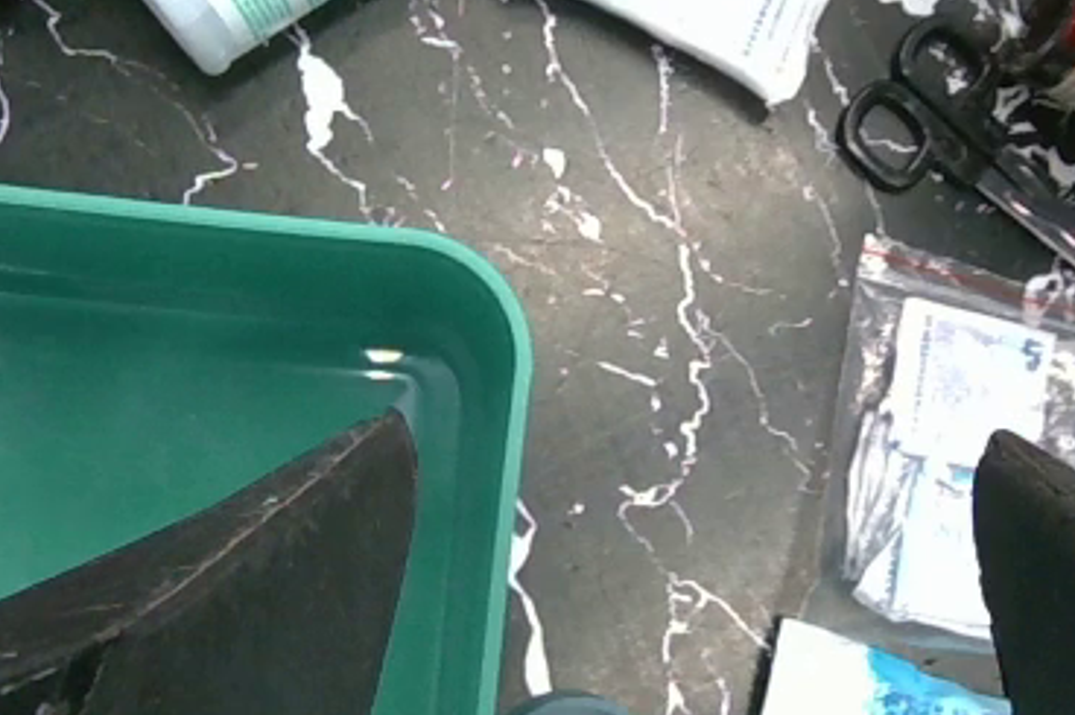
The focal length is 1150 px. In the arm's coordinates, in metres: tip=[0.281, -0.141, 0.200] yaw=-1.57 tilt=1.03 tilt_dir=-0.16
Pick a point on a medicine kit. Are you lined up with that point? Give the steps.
Medicine kit: at (80, 357)
Going straight down, the gripper lands at: (526, 458)
Error right in the picture ~ -0.118 m
Error up in the picture ~ 0.025 m
Picture right, in the arm's axes = (cos(yaw), sin(yaw)) = (cos(-1.57), sin(-1.57)) = (0.001, -1.000)
Picture up, in the arm's axes = (-sin(yaw), cos(yaw)) = (1.000, 0.001)
Move = error right * picture right + error up * picture up = -0.118 * (0.001, -1.000) + 0.025 * (1.000, 0.001) = (0.025, 0.118) m
Target = tip + move = (0.281, -0.141) + (0.025, 0.118) = (0.306, -0.023) m
Distance to move = sqrt(0.025**2 + 0.118**2) = 0.121 m
Lined up (within 0.02 m)? 0.121 >= 0.02, so no
